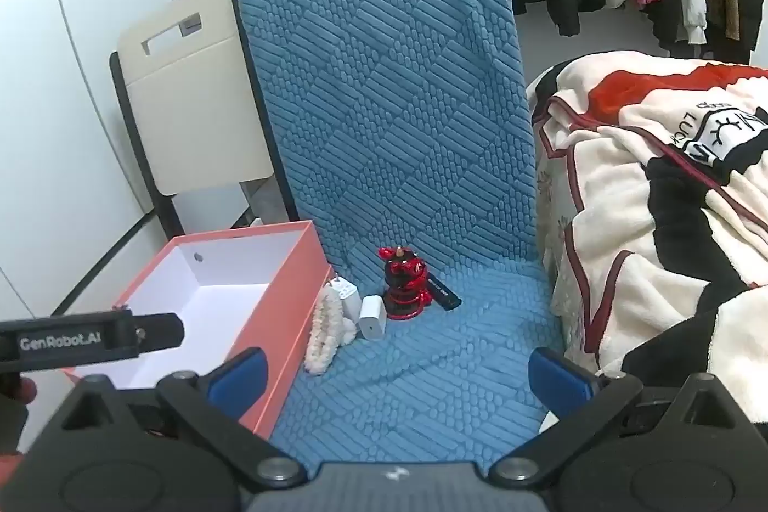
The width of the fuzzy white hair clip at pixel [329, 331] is 0.061 metres.
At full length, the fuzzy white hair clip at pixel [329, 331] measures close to 0.099 metres.
